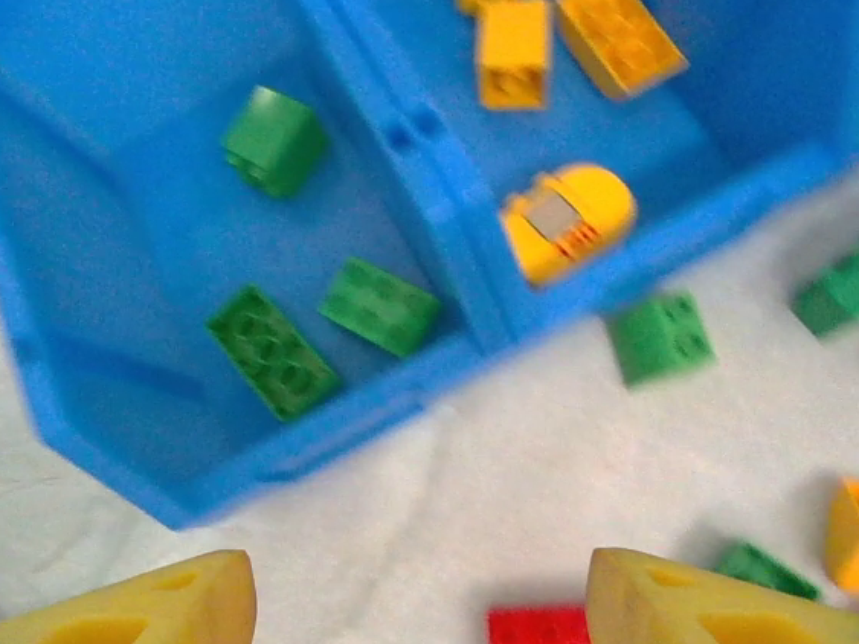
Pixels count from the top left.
> The curved green brick @ (658, 338) is the target. Which way does the blue plastic tray @ (89, 103) have to move in the image to reach it, right or left?
A) right
B) left
A
> Tell me whether the curved green brick @ (658, 338) needs to go down or up in the image to reach the blue plastic tray @ (89, 103).
A) up
B) down
A
> Would a 0.3 m forward shift leave the gripper's fingertips beyond the curved green brick @ (658, 338)?
A) No
B) Yes
B
